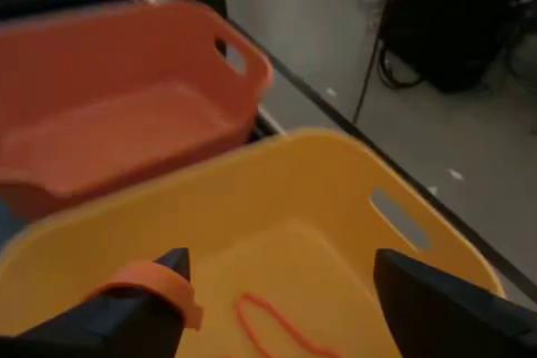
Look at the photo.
<question>gripper to the yellow-orange basket located at 415,232: go left or go right?</question>
<answer>Right.</answer>
